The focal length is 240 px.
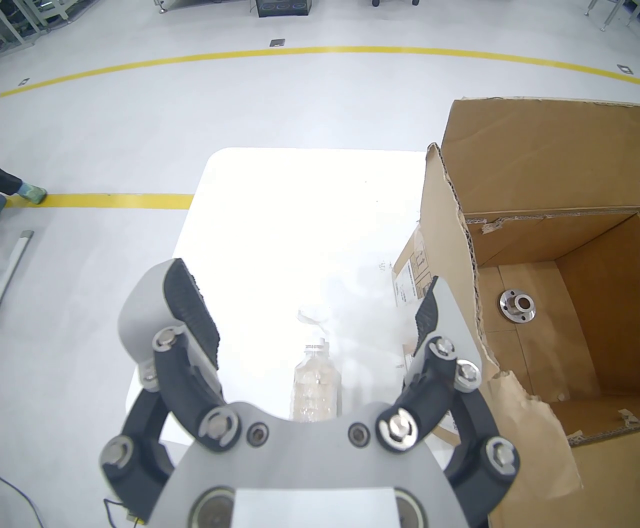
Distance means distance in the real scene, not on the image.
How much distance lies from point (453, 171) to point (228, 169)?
463 millimetres

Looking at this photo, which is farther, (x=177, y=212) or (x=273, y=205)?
(x=177, y=212)

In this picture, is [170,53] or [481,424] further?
[170,53]

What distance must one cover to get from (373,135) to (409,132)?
8.40 inches

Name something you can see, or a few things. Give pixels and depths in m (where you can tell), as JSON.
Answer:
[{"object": "open cardboard box", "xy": [540, 155], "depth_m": 0.218}, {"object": "clear plastic bottle", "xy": [315, 385]}, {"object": "small round metal flange", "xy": [517, 305], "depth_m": 0.363}]

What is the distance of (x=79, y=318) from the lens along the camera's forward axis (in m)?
1.05

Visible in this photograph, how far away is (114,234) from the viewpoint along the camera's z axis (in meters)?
1.22

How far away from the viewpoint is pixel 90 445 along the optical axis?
2.820ft

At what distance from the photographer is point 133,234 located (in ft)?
3.97

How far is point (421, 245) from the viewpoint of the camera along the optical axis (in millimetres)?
264

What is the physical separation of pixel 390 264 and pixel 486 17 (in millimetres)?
3125

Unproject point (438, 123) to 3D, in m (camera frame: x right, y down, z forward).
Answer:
(0.774, -0.868, 1.406)

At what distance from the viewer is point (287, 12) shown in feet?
6.55

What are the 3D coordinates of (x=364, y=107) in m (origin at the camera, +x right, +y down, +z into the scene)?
(0.339, -1.015, 1.488)

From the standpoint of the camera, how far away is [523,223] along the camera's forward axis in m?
0.29

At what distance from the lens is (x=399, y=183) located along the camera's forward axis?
0.49 metres

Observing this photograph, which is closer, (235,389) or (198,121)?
(235,389)

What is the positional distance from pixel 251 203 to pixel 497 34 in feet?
9.39
